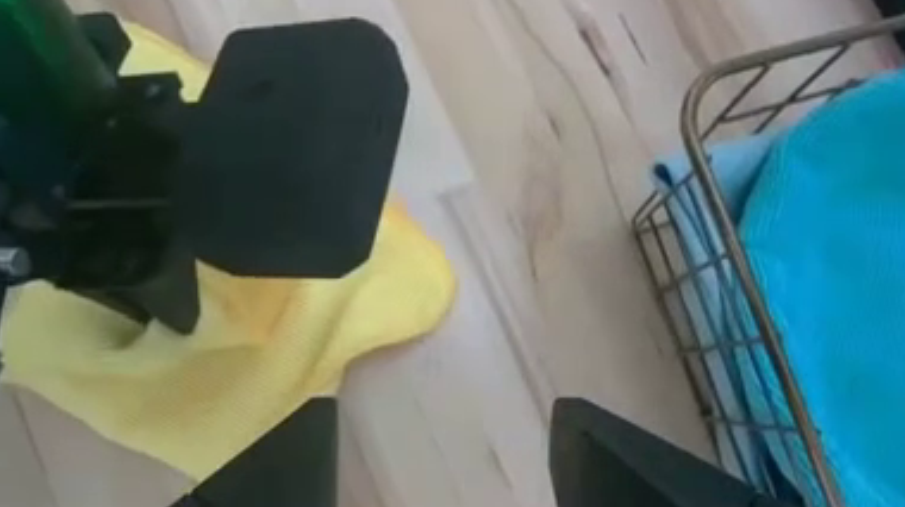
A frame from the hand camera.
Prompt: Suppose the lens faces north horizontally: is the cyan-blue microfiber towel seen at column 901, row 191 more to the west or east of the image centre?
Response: East.

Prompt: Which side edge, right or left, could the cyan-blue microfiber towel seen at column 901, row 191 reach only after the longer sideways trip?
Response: Left.

